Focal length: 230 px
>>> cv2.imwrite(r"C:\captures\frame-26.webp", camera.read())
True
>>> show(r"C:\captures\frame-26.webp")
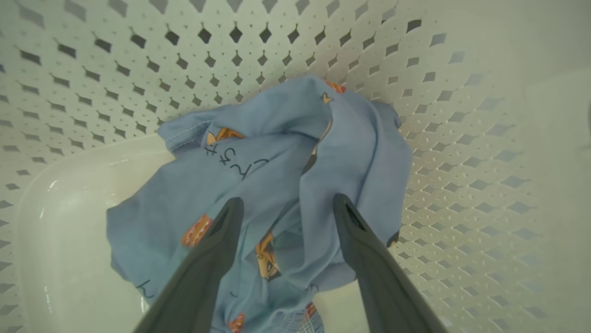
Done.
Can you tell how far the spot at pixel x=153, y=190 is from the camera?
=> About 0.123 m.
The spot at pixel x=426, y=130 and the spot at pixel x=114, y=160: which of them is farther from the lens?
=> That's the spot at pixel x=114, y=160.
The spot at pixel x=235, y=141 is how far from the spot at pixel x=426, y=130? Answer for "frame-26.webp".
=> Approximately 0.110 m.
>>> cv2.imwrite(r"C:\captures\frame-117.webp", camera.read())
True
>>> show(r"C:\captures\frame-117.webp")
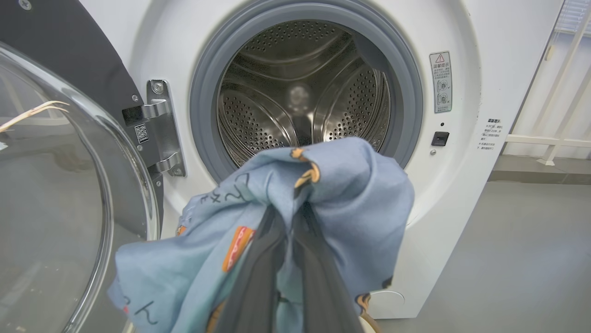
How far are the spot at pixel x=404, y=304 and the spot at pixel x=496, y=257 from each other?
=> That's roughly 0.445 m.
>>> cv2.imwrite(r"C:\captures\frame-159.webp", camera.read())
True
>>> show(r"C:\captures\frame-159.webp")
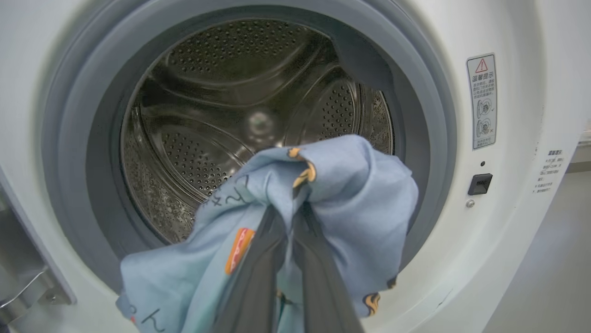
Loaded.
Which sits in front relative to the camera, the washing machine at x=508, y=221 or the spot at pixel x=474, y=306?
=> The washing machine at x=508, y=221 is closest.
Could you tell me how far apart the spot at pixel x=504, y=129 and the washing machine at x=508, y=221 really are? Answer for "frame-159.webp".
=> That's roughly 0.103 m.
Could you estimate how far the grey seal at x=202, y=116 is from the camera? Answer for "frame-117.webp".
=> 0.323 m or so.
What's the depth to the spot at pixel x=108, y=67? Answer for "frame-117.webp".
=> Its depth is about 0.227 m.
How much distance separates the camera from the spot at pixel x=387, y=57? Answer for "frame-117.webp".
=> The spot at pixel x=387, y=57 sits about 0.294 m away.
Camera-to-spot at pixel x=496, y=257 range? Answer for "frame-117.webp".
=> I'd estimate 0.703 m.
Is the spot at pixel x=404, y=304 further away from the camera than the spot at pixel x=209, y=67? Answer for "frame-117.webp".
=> Yep.
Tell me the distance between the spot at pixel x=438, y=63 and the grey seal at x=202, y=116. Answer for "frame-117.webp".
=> approx 0.333 m
